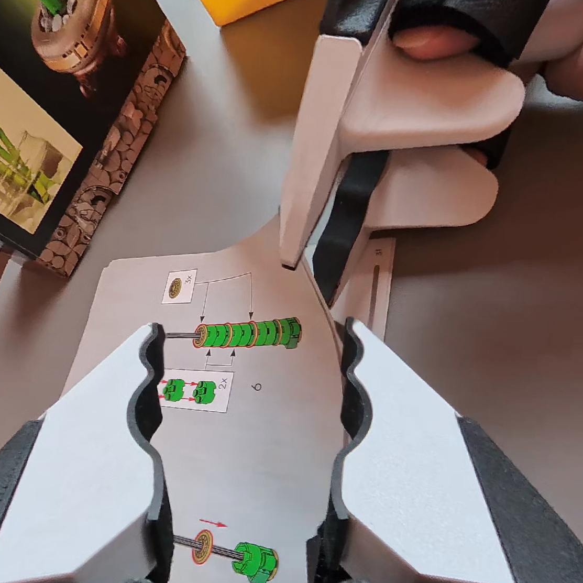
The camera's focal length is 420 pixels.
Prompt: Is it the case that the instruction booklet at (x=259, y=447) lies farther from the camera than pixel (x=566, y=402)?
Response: yes

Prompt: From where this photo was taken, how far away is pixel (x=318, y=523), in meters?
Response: 0.150 meters

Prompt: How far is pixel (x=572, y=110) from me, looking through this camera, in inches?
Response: 7.9 inches

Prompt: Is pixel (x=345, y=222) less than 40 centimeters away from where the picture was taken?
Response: yes

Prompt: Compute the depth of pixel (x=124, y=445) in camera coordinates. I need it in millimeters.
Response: 78 millimeters

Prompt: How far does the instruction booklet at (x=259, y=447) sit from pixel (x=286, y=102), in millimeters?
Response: 202 millimeters

